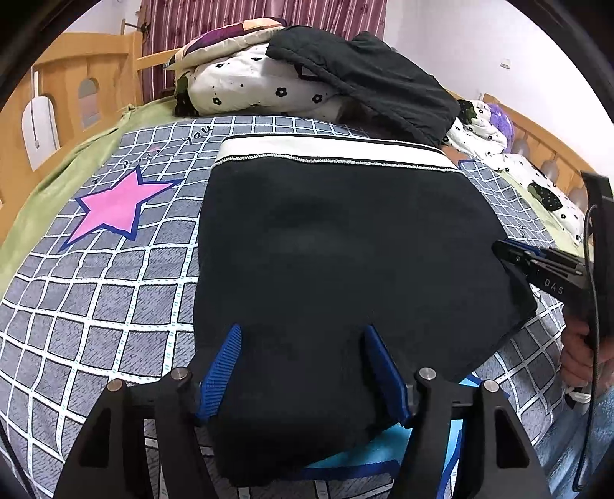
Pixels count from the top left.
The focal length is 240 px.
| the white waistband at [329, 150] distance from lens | 8.9 in. |
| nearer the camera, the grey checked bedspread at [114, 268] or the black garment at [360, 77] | The grey checked bedspread. |
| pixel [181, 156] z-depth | 12.3 in. |
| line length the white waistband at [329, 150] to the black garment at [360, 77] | 13.5 in. |
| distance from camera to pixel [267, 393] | 3.9 in. |
